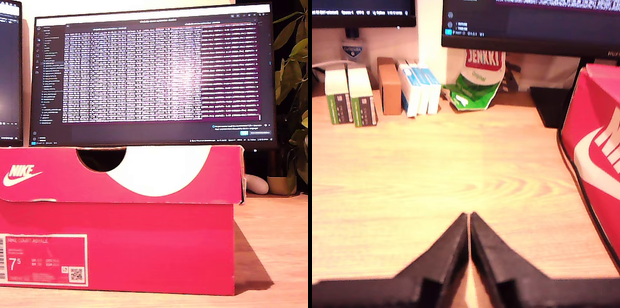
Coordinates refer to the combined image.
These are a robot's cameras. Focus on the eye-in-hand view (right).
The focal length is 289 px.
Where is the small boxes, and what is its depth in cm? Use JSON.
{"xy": [352, 96], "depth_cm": 41.2}
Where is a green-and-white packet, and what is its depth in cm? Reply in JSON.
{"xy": [475, 83], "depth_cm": 56.2}
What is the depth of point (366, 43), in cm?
55.0
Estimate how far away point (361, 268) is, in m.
0.239
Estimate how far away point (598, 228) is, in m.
0.295
